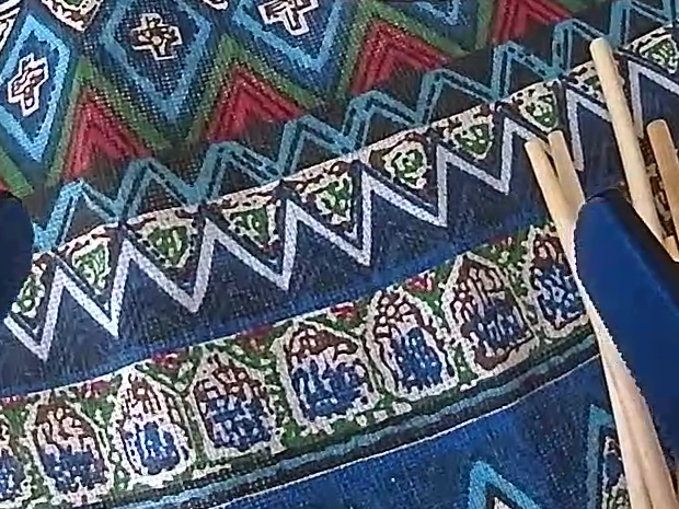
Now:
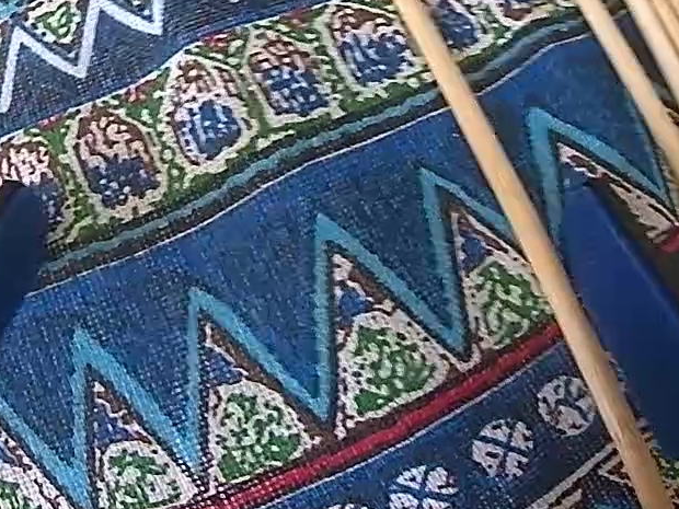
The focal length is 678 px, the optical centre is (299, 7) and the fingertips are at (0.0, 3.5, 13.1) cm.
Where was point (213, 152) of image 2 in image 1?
[153, 469]
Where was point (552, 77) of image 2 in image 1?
[507, 434]
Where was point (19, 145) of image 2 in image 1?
out of view
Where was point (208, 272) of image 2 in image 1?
out of view
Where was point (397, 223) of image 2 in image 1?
out of view
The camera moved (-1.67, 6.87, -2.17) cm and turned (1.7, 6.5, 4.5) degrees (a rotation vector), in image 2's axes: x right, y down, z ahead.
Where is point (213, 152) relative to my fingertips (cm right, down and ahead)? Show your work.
Same point in image 1: (153, 469)
Lens distortion: too large to triangulate
Depth ≈ 12.4 cm
Right of the camera = (x - centre x) * depth / focal length = (213 - 299) * 12.4 / 678 = -1.6 cm
Down from the camera = (y - centre y) * depth / focal length = (152 - 7) * 12.4 / 678 = 2.7 cm
From the fingertips = (right, down, depth) - fingertips = (-1.6, 2.7, 12.4) - (0.0, 3.5, 13.1) = (-1.6, -0.8, -0.7) cm
Is that point where the fingertips would close? yes
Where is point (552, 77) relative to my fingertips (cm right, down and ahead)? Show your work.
Same point in image 1: (507, 434)
Lens distortion: too large to triangulate
Depth ≈ 13.4 cm
Right of the camera ≈ 5.3 cm
Down from the camera ≈ 1.5 cm
From the fingertips = (right, down, depth) - fingertips = (5.3, 1.5, 13.4) - (0.0, 3.5, 13.1) = (5.3, -2.0, 0.3) cm
Is that point where the fingertips would close? no
